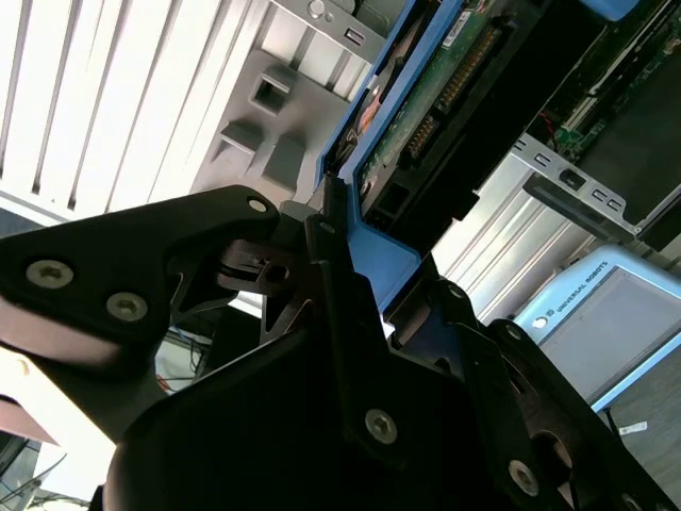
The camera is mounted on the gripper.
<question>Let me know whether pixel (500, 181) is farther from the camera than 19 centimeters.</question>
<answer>Yes</answer>
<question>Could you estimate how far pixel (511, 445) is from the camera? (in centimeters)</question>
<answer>It's about 7.5 centimeters away.</answer>
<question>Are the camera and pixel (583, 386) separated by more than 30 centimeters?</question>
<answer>Yes</answer>
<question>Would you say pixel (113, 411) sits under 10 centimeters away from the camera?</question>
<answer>Yes</answer>
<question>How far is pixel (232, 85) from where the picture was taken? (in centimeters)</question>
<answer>42.0 centimeters, roughly.</answer>
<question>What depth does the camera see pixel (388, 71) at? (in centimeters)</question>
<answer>That's 19.0 centimeters.</answer>
